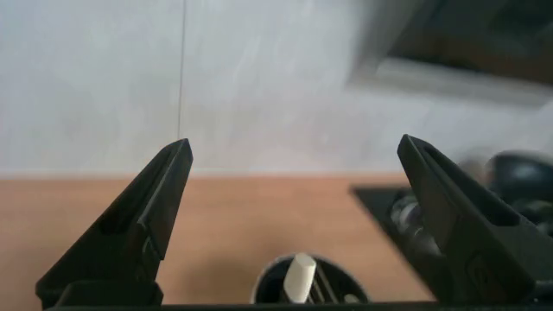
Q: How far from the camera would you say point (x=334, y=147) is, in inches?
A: 37.0 in
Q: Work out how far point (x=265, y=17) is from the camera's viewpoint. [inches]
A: 25.0 in
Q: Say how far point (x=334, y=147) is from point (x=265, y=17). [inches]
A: 18.6 in
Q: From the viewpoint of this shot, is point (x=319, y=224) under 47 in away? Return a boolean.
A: true
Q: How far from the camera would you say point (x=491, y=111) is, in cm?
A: 97.2 cm
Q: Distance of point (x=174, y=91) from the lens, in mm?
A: 656 mm
